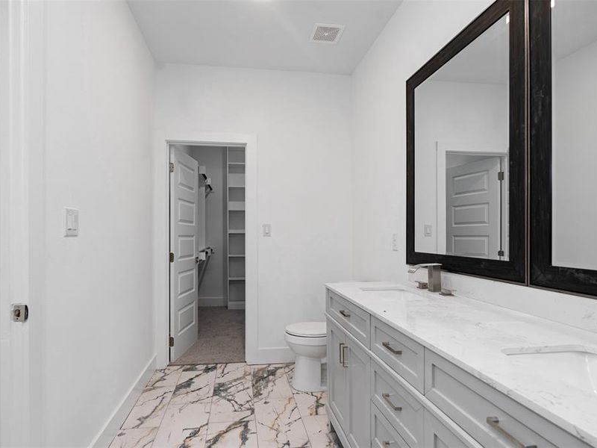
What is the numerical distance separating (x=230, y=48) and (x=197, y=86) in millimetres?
496

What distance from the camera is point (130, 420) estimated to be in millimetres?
2211

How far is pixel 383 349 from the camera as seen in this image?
55.1 inches

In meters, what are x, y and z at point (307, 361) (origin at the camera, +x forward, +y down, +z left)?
(2.73, 1.05, -0.07)

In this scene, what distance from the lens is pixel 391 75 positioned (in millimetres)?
2574

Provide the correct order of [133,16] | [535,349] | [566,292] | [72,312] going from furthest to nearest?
[133,16]
[72,312]
[566,292]
[535,349]

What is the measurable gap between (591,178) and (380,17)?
6.43 feet

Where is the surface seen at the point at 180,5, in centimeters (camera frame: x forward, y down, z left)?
(236, -147, 80)

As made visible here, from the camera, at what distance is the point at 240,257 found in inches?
212

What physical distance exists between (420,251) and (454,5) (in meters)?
1.33

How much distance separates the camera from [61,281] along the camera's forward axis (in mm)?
1454

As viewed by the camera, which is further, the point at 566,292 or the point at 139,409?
the point at 139,409

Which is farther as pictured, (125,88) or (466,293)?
(125,88)

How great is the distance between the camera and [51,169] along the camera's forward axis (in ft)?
4.55

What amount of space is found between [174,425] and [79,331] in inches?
38.2

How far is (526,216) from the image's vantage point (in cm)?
138

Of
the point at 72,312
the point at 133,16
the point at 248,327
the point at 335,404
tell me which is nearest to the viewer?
the point at 72,312

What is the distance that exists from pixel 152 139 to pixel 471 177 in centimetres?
253

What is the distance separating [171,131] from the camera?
10.2ft

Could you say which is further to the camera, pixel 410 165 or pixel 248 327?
pixel 248 327

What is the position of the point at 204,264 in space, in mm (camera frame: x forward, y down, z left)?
(5351, 621, 1444)

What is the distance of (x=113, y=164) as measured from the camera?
2079 millimetres

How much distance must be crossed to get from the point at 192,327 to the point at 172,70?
2.50m
